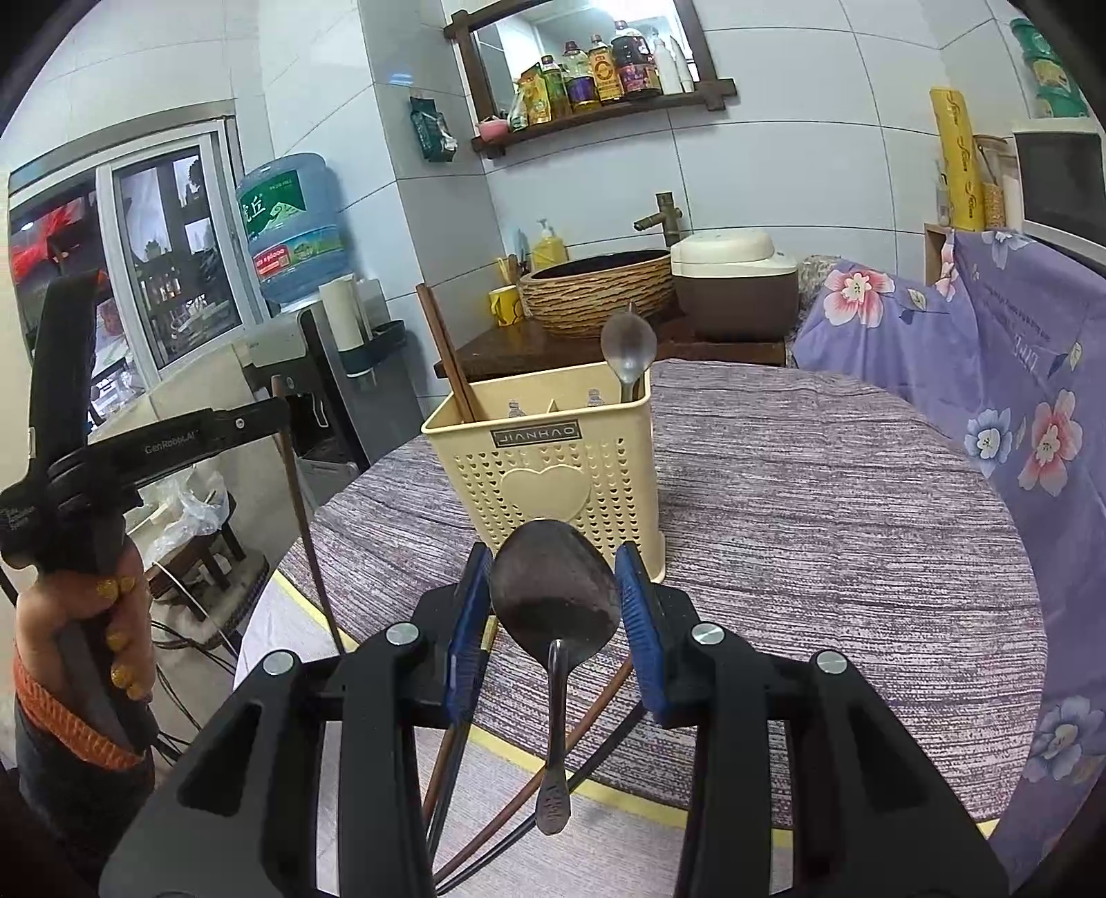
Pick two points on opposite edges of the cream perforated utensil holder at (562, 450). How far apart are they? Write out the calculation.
Physical span ≈ 13.2 cm
Edge pixels: (453, 487), (655, 469)
Span in the image = √((655 − 453)² + (487 − 469)²) = 203 px
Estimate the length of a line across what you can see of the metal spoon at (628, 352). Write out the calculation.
Physical span ≈ 3.4 cm
Edge pixels: (606, 361), (657, 341)
Span in the image = √((657 − 606)² + (361 − 341)²) = 55 px
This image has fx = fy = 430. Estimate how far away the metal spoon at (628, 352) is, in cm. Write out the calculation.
Depth = focal length × physical span ÷ span in the image = 430 × 3.4 ÷ 55 = 26.6 cm
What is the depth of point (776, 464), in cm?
38.1
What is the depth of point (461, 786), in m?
0.19
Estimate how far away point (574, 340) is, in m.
0.90
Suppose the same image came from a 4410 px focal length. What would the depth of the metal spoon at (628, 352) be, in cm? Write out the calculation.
Depth = focal length × physical span ÷ span in the image = 4410 × 3.4 ÷ 55 = 272.6 cm
